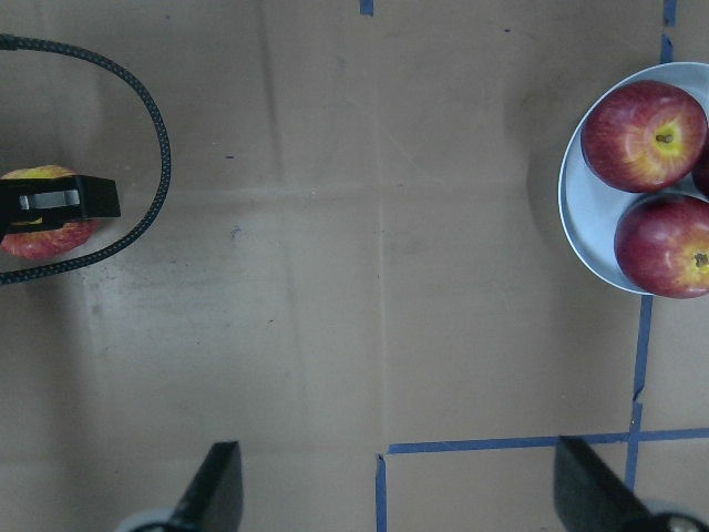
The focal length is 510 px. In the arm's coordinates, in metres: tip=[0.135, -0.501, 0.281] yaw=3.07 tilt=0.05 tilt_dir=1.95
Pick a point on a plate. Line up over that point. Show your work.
Plate: at (592, 207)
Spot straight below the gripper: (365, 286)
Gap right in the picture ~ 0.186 m
Gap up in the picture ~ 0.061 m
Picture right, in the arm's axes = (cos(yaw), sin(yaw)) = (cos(3.07), sin(3.07)) = (-0.997, 0.072)
Picture up, in the arm's axes = (-sin(yaw), cos(yaw)) = (-0.072, -0.997)
Move = gap right * picture right + gap up * picture up = 0.186 * (-0.997, 0.072) + 0.061 * (-0.072, -0.997) = (-0.190, -0.047) m
Target = tip + move = (0.135, -0.501) + (-0.190, -0.047) = (-0.055, -0.548) m
Length of the move = sqrt((-0.190)**2 + (-0.047)**2) = 0.196 m
Lined up before the move (within 0.02 m)? 0.196 >= 0.02, so no
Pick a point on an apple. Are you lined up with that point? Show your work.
Apple: at (644, 135)
Spot straight below the gripper: (365, 286)
Gap right in the picture ~ 0.188 m
Gap up in the picture ~ 0.112 m
Picture right, in the arm's axes = (cos(yaw), sin(yaw)) = (cos(3.07), sin(3.07)) = (-0.997, 0.072)
Picture up, in the arm's axes = (-sin(yaw), cos(yaw)) = (-0.072, -0.997)
Move = gap right * picture right + gap up * picture up = 0.188 * (-0.997, 0.072) + 0.112 * (-0.072, -0.997) = (-0.195, -0.098) m
Target = tip + move = (0.135, -0.501) + (-0.195, -0.098) = (-0.060, -0.599) m
Length of the move = sqrt((-0.195)**2 + (-0.098)**2) = 0.218 m
Lined up (within 0.02 m)? 0.218 >= 0.02, so no
